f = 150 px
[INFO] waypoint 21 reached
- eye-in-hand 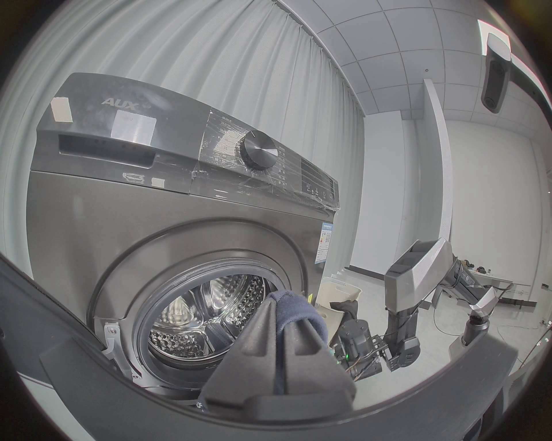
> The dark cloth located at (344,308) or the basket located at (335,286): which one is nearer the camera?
dark cloth
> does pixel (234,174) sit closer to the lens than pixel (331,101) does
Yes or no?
yes
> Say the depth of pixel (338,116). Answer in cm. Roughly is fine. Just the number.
154
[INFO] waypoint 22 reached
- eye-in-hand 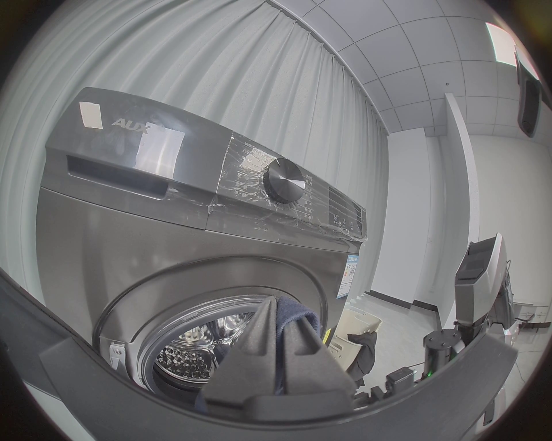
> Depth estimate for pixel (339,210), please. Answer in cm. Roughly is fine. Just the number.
28
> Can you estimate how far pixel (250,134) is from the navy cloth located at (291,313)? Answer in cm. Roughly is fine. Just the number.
83
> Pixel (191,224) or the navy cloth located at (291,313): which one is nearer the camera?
navy cloth located at (291,313)
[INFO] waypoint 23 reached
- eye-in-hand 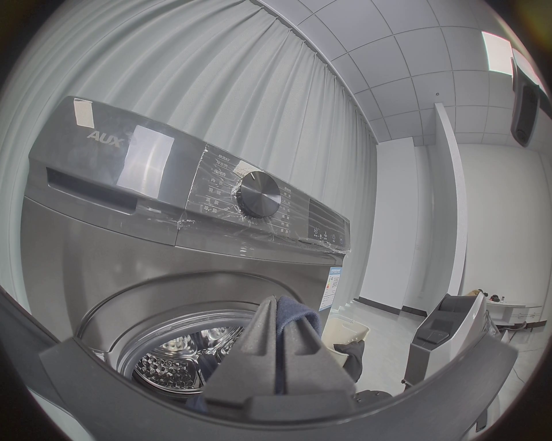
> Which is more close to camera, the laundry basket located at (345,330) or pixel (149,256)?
pixel (149,256)
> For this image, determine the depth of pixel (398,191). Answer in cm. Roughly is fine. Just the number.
206
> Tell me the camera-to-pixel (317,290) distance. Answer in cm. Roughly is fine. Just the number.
30
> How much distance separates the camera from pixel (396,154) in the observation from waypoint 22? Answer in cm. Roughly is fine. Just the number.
213
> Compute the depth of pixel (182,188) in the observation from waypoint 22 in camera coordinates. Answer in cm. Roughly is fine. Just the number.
13
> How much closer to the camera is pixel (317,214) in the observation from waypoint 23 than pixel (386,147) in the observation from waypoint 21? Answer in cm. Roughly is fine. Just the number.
183
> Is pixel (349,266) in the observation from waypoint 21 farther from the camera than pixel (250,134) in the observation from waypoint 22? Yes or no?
yes
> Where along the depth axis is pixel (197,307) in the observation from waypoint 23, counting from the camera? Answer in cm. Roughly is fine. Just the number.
16
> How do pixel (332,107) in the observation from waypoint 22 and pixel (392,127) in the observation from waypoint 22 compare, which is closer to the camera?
pixel (332,107) in the observation from waypoint 22
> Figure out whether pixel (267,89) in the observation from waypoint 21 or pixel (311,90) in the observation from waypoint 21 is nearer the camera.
pixel (267,89) in the observation from waypoint 21
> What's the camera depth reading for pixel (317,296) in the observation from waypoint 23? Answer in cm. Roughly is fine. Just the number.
30
